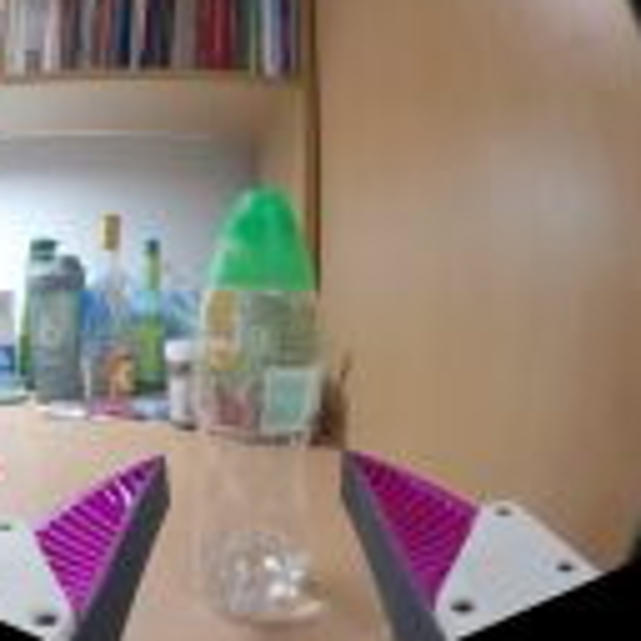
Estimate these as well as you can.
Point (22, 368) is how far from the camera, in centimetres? approximately 58.5 centimetres
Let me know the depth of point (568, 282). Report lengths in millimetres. approximately 214 millimetres
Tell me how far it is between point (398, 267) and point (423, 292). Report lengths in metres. approximately 0.046 metres
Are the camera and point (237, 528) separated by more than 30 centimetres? no
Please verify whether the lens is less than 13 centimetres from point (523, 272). no
